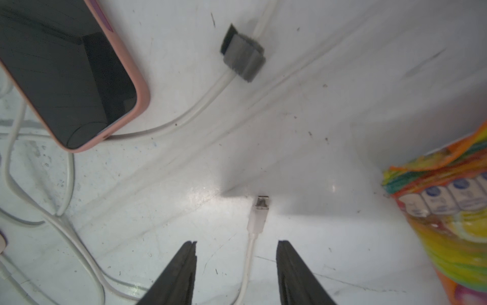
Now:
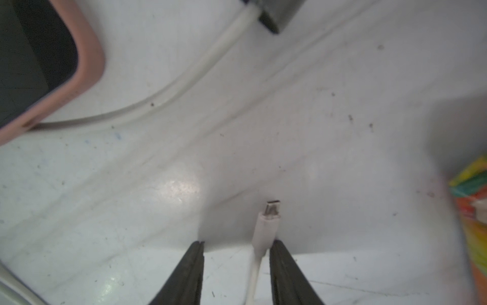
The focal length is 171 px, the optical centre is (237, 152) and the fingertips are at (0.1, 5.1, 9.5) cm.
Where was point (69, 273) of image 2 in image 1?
[116, 242]
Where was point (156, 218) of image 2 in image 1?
[176, 204]
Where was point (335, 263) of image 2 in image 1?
[314, 251]
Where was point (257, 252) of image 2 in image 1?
[251, 236]
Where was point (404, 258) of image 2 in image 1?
[374, 253]
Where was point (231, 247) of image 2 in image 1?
[229, 231]
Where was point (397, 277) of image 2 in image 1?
[371, 271]
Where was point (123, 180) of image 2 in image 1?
[156, 174]
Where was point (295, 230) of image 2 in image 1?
[279, 219]
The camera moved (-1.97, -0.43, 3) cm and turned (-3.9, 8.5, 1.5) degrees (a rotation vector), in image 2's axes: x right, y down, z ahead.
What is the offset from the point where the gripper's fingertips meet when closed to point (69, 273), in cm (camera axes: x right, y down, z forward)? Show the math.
Same point in image 1: (116, 242)
Lens distortion: small
Corrected for the turn = (116, 242) rotated by (3.9, -8.5, -1.5) degrees = (81, 241)
Disparity in y = 241 - 273 = -32 px
Pixels from centre = 241 - 152 = 89 px
Depth = (focal length * move down - pixels from centre * move ahead) / disparity = (171 * (-0.43) - 89 * 3) / (-32) = (-73.53 - 267) / (-32) = -340.53 / (-32) = 10.6 cm
Right of the camera: about -10.4 cm
Down from the camera: about 7.0 cm
Offset = (right, down, depth) - fingertips = (-10.4, 7.0, 10.6) - (0.1, 5.1, 9.5) = (-10.5, 1.9, 1.1) cm
Between the fingers? no
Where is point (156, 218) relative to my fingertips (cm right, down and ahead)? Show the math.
Same point in image 1: (176, 204)
Lens distortion: small
Corrected for the turn = (176, 204) rotated by (3.9, -8.5, -1.5) degrees = (148, 196)
Disparity in y = 196 - 218 = -22 px
Pixels from centre = 196 - 152 = 44 px
Depth = (focal length * move down - pixels from centre * move ahead) / disparity = (171 * (-0.43) - 44 * 3) / (-22) = (-73.53 - 132) / (-22) = -205.53 / (-22) = 9.3 cm
Right of the camera: about -4.4 cm
Down from the camera: about 3.4 cm
Offset = (right, down, depth) - fingertips = (-4.4, 3.4, 9.3) - (0.1, 5.1, 9.5) = (-4.5, -1.7, -0.2) cm
Between the fingers? maybe
